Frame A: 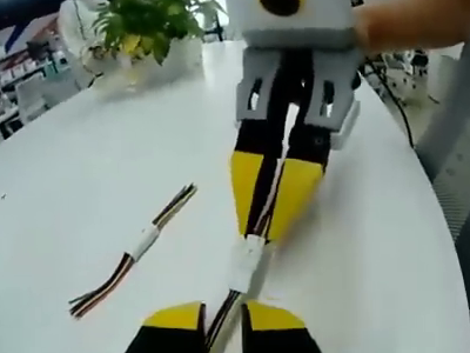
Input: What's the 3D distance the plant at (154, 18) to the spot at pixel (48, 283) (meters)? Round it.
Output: Approximately 0.64 m
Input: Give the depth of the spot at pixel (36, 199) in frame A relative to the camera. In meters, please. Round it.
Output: Approximately 0.26 m
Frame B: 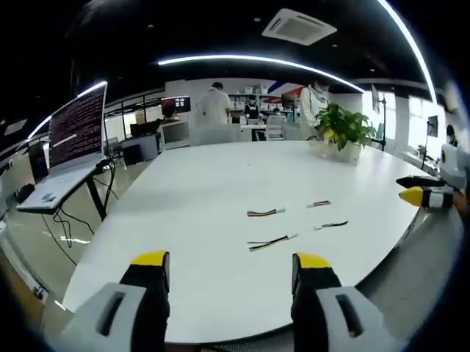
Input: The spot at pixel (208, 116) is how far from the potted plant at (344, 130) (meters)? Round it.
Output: Approximately 2.18 m
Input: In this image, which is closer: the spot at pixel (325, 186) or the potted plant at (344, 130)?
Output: The spot at pixel (325, 186)
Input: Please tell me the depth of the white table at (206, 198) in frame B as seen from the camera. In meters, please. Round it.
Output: Approximately 0.42 m
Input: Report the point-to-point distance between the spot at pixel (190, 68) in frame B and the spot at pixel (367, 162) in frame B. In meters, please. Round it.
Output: Approximately 5.58 m
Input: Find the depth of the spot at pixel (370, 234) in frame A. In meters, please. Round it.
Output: Approximately 0.17 m
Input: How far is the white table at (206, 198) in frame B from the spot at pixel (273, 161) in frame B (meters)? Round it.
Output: Approximately 0.42 m
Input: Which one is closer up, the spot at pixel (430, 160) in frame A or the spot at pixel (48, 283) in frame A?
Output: The spot at pixel (48, 283) in frame A
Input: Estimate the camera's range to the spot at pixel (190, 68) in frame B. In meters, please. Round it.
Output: Approximately 4.10 m
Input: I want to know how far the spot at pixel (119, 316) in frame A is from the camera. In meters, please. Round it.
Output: Approximately 0.13 m
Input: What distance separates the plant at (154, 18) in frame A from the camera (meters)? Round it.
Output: Approximately 0.54 m
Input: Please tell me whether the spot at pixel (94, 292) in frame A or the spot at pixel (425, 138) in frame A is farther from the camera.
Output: The spot at pixel (425, 138) in frame A
